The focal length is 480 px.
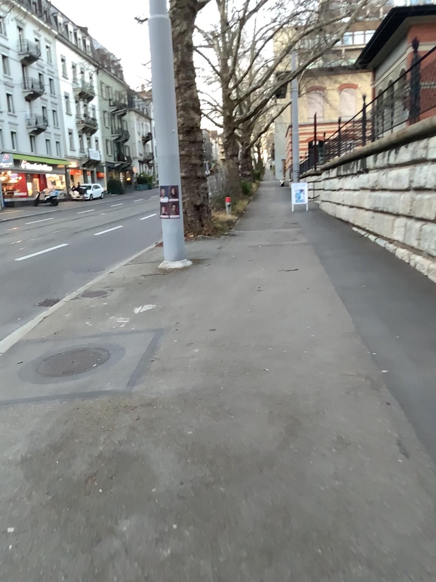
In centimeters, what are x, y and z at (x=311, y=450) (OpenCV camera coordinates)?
(54, 95, 276)

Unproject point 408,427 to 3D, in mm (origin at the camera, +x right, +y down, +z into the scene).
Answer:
(1163, 865, 2914)

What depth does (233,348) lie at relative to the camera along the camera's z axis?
4.49 m

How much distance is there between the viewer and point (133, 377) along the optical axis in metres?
4.03

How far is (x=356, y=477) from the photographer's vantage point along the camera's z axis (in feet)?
8.15

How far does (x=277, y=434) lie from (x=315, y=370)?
1019 mm

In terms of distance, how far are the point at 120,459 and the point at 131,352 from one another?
1797 mm

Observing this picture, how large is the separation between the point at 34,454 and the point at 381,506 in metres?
2.05

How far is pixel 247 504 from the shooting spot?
2.34m

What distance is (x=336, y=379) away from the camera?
3.67m

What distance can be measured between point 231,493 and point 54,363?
265 centimetres

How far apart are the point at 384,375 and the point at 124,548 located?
232 cm

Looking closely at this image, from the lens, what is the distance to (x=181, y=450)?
2883 millimetres

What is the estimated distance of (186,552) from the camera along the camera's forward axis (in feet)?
6.80

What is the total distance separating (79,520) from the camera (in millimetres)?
2346

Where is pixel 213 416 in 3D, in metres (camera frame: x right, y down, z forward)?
(-0.02, 0.89, 3.27)

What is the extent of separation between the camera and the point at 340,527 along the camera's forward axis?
215 centimetres
